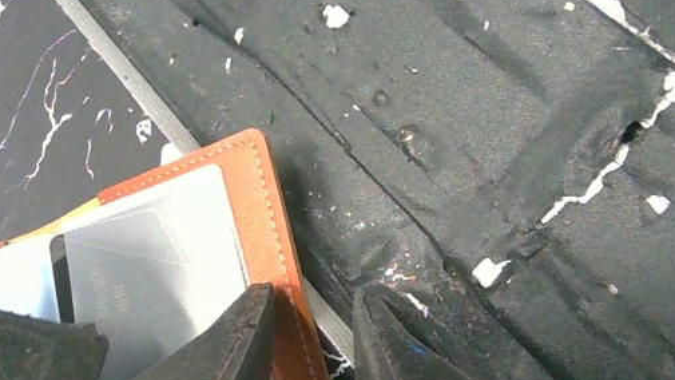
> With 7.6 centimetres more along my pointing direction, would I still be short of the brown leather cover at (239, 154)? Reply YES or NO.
NO
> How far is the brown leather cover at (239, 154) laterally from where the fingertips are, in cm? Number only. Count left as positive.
+1.9
